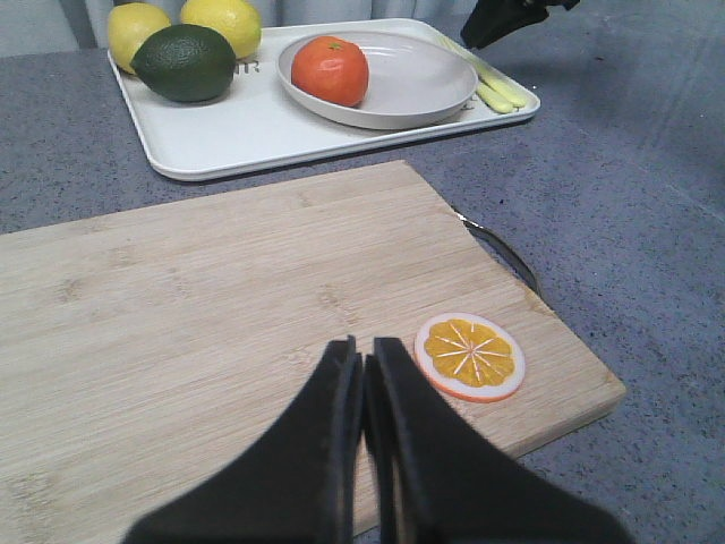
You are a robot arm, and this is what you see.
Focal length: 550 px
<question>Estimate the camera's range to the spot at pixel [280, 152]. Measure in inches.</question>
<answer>18 in.</answer>
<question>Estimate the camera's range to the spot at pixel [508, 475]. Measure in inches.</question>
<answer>3 in.</answer>
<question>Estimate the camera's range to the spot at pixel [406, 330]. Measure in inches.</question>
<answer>12 in.</answer>
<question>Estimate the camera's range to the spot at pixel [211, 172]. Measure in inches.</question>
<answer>16 in.</answer>
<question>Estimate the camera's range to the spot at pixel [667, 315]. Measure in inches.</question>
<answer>14 in.</answer>
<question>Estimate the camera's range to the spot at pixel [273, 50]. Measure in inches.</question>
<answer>25 in.</answer>
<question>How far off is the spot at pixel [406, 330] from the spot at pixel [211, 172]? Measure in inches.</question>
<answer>8 in.</answer>
